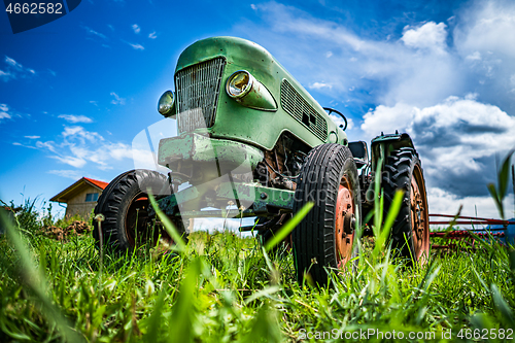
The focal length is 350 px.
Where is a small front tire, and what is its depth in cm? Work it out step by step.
Position in the image: (131, 210)
Endpoints: (111, 247), (150, 170)
Size in pixels = √((150 - 111)² + (247 - 170)²) = 86 px
True size ≈ 60.7 cm
Distance from the camera = focal length · true size / size in pixels = 350 · 60.7 / 86 = 247.0 cm
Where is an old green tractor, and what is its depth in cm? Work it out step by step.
Position in the image: (264, 164)
Endpoints: (162, 139), (424, 201)
Size in pixels = √((424 - 162)² + (201 - 139)²) = 269 px
True size ≈ 181.5 cm
Distance from the camera = focal length · true size / size in pixels = 350 · 181.5 / 269 = 236.2 cm
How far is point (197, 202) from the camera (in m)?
2.362
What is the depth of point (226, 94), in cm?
233.3
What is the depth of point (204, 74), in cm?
241.9
